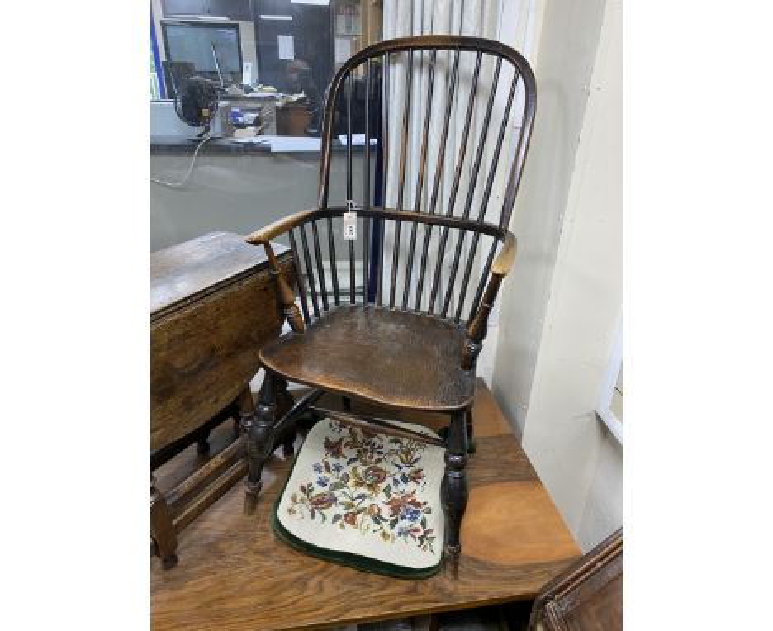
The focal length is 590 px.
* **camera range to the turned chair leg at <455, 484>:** 1.18 metres.
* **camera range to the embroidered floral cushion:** 1.38 metres.
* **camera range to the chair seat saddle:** 1.26 metres.
